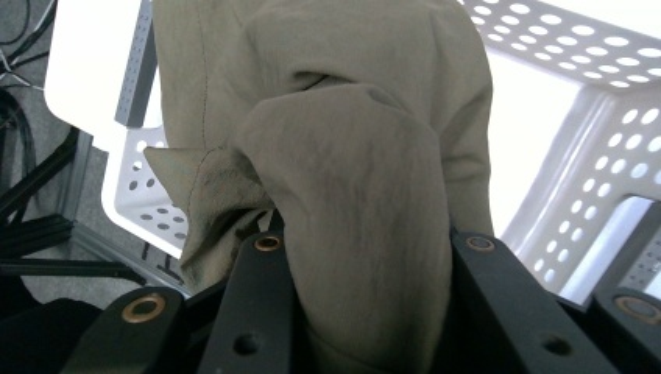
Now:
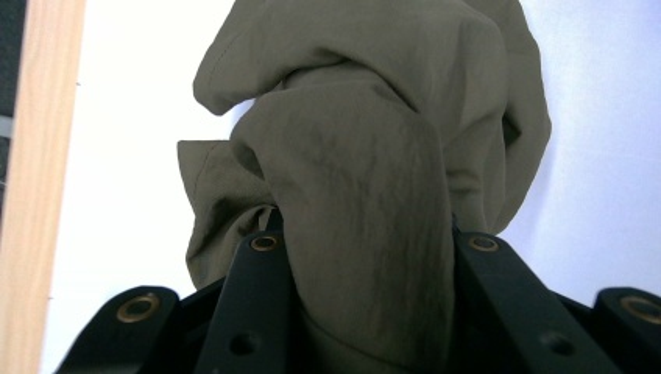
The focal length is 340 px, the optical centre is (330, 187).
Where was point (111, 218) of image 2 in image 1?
out of view
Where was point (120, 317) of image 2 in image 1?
on the gripper
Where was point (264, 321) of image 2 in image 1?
on the gripper
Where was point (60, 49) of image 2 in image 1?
out of view
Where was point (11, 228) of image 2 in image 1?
out of view
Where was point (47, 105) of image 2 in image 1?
out of view
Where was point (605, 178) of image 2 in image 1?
out of view
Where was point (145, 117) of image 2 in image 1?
out of view
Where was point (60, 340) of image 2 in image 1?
out of view
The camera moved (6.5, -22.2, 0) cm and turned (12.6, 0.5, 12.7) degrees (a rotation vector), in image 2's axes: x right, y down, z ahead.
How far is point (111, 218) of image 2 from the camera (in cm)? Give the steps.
Match in image 1: out of view, so can't triangulate
Depth ~ 29.8 cm
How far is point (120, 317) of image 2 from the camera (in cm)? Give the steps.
Match in image 1: it moves with the camera, so can't triangulate
Depth ~ 5.8 cm
